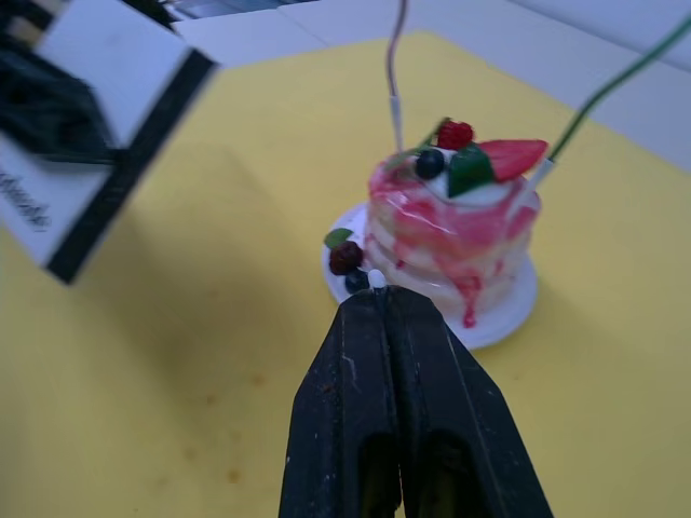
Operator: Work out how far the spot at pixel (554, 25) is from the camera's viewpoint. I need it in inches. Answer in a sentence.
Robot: The spot at pixel (554, 25) has a depth from the camera of 24.9 in.
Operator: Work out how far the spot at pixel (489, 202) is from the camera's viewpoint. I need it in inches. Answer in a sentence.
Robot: The spot at pixel (489, 202) has a depth from the camera of 7.6 in.
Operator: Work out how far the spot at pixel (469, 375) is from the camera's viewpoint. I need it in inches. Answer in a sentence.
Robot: The spot at pixel (469, 375) has a depth from the camera of 2.7 in.
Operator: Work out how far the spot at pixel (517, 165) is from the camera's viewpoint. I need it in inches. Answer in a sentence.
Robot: The spot at pixel (517, 165) has a depth from the camera of 7.5 in.
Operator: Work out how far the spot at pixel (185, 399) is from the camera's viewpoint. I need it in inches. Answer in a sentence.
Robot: The spot at pixel (185, 399) has a depth from the camera of 7.7 in.
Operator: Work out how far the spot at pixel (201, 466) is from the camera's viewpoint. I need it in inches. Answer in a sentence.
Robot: The spot at pixel (201, 466) has a depth from the camera of 7.0 in.
